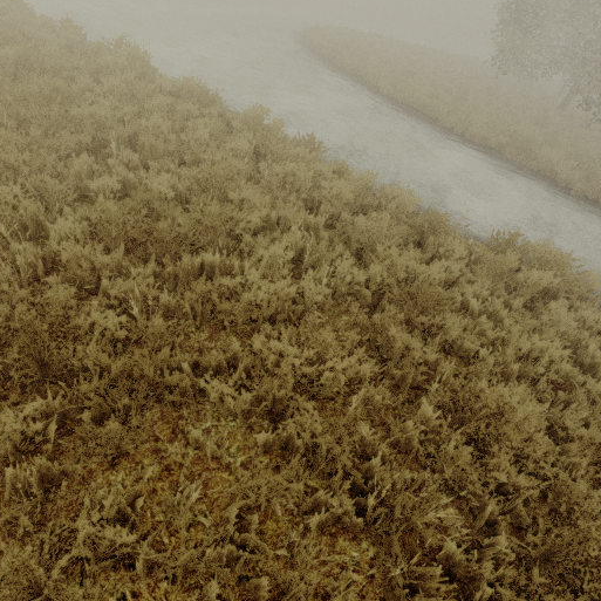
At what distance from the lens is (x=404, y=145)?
1089 cm

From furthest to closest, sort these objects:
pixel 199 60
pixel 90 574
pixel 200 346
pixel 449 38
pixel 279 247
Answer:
1. pixel 449 38
2. pixel 199 60
3. pixel 279 247
4. pixel 200 346
5. pixel 90 574

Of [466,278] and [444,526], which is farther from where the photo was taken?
[466,278]

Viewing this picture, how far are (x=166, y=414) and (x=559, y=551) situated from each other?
336cm

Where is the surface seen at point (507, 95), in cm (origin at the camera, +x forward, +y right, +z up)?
(2100, 1231, 1220)

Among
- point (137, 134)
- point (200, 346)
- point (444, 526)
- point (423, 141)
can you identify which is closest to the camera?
point (444, 526)

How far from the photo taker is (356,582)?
2810mm

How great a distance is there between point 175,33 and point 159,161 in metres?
12.9

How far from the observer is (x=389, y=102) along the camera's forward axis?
14040 millimetres

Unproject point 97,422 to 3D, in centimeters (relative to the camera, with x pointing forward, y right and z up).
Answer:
(313, -162, -96)

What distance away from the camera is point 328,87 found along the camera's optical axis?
1378 centimetres

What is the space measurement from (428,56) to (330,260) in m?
26.7

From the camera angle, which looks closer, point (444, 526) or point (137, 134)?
point (444, 526)

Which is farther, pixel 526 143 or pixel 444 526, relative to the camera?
pixel 526 143

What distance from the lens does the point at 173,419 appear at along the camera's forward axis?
3.32 m

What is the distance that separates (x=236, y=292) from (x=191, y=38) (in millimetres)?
15337

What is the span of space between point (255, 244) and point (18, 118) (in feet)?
14.0

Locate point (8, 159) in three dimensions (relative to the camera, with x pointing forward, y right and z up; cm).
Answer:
(492, -383, 187)

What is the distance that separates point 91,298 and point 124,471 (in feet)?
5.87

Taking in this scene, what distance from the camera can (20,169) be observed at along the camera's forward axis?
4580 mm

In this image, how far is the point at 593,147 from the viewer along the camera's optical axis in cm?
1500

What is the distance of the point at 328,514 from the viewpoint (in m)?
2.87

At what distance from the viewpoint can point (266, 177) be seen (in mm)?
6317
